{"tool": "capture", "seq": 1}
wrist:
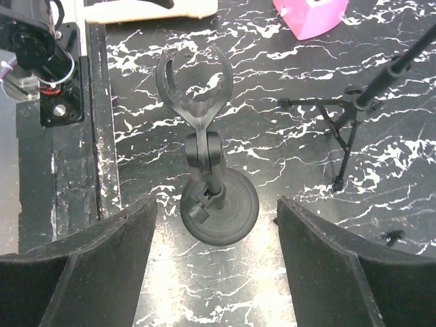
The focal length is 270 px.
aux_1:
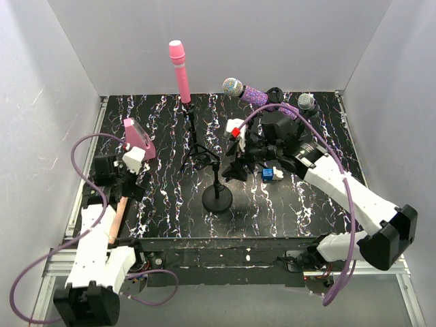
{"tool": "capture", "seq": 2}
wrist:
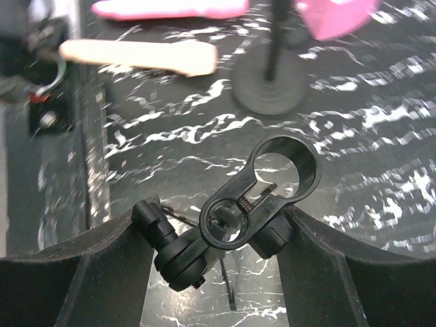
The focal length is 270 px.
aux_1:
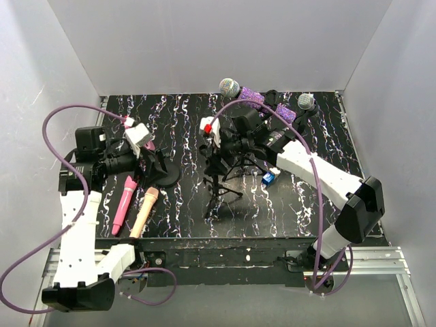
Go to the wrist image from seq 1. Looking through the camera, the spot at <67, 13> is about 0.497 m away.
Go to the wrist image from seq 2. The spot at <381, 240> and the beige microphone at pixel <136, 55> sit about 0.422 m from each other.
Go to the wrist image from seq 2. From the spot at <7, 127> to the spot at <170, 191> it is 0.283 m.
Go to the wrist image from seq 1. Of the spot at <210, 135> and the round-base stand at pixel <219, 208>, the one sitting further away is the round-base stand at pixel <219, 208>.
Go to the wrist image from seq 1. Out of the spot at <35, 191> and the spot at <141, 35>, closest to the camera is the spot at <35, 191>.
